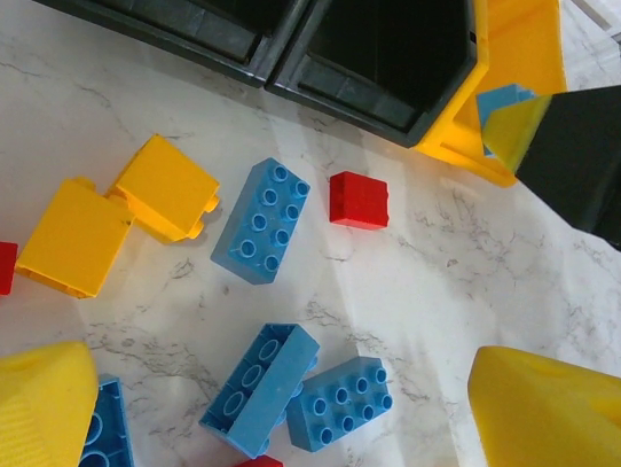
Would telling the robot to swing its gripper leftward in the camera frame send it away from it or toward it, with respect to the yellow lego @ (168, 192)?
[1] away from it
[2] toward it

2

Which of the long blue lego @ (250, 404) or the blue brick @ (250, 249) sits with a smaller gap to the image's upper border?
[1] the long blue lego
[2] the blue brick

2

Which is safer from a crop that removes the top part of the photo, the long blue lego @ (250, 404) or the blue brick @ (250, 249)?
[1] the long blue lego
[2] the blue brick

1

